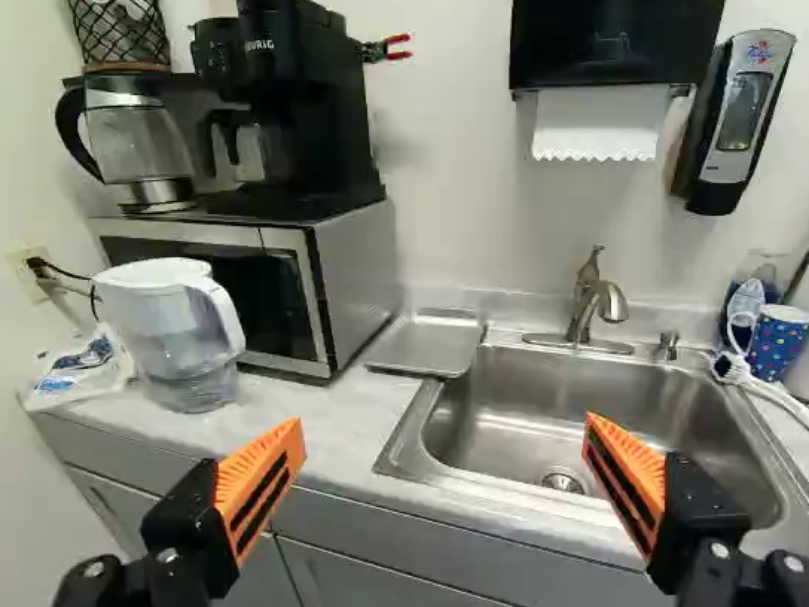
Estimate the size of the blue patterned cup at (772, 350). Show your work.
Real span ≈ 15.1 cm
Edge pixels: (760, 378), (792, 306)
Apparent span = √((792 − 760)² + (378 − 306)²) = 79 px
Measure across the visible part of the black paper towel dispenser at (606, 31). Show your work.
Real span ≈ 28.3 cm
Edge pixels: (512, 31), (716, 31)
Apparent span = 716 − 512 = 204 px
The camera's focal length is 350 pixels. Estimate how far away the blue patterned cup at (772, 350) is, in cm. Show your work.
Distance from the camera = focal length × real span ÷ apparent span = 350 × 15.1 ÷ 79 = 66.9 cm
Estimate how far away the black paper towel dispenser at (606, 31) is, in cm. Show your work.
Distance from the camera = focal length × real span ÷ apparent span = 350 × 28.3 ÷ 204 = 48.6 cm
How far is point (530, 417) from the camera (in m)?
0.898
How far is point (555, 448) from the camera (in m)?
0.840
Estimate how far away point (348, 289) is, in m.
0.726
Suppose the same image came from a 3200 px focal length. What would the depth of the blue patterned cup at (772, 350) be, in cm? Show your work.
Distance from the camera = focal length × real span ÷ apparent span = 3200 × 15.1 ÷ 79 = 611.6 cm
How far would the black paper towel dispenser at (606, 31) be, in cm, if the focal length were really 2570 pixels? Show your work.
Distance from the camera = focal length × real span ÷ apparent span = 2570 × 28.3 ÷ 204 = 356.5 cm
